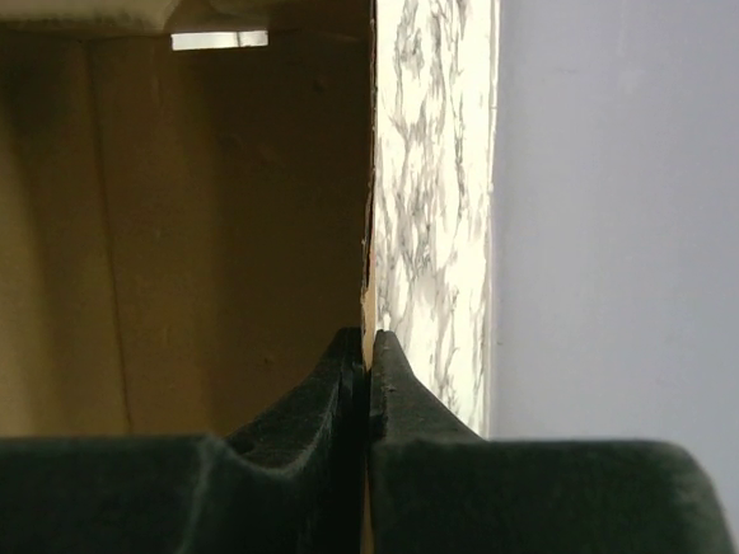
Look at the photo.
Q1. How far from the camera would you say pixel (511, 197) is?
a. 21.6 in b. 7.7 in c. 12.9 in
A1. a

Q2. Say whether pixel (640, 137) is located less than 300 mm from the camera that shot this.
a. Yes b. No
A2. b

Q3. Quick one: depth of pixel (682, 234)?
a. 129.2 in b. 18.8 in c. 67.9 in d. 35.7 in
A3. b

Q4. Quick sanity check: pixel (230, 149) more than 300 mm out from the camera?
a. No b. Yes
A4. a

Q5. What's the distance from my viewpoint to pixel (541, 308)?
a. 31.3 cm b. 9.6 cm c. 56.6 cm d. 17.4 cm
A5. c

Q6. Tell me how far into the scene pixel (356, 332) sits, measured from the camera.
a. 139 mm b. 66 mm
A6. a

